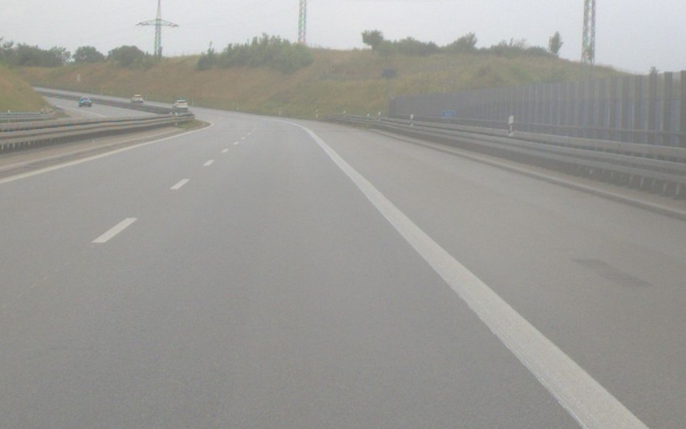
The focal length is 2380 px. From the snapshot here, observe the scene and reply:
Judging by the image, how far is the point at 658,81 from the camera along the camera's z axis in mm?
51429

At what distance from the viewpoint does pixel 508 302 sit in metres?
18.8

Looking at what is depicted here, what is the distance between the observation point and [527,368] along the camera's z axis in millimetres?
13999

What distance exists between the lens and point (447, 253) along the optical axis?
24787 mm

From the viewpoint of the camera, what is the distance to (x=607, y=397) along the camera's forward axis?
12.6m

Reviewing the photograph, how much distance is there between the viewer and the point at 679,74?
49.5 metres
